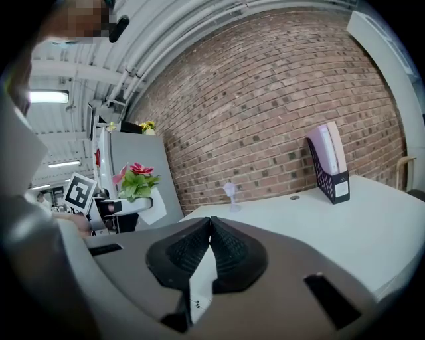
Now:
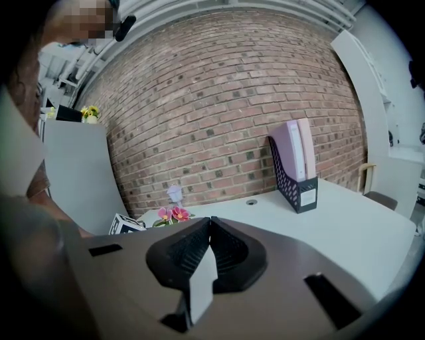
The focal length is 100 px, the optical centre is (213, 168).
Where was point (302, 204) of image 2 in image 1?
[337, 195]
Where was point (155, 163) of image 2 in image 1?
[209, 166]
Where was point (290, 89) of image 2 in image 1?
[320, 91]
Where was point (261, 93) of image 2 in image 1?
[296, 100]
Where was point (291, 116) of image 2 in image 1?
[325, 117]
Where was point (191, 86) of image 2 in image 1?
[235, 100]
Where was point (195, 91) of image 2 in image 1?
[239, 105]
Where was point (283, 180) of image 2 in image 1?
[322, 177]
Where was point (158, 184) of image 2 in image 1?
[211, 183]
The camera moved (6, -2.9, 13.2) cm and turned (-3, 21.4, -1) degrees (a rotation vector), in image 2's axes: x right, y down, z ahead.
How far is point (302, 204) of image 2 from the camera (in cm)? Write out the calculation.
Match in image 1: (337, 195)
Lens distortion: too large to triangulate
Estimated depth ≈ 28.1 cm
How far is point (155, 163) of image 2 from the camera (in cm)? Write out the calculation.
Match in image 1: (209, 166)
Lens distortion: too large to triangulate
Estimated depth ≈ 60.7 cm
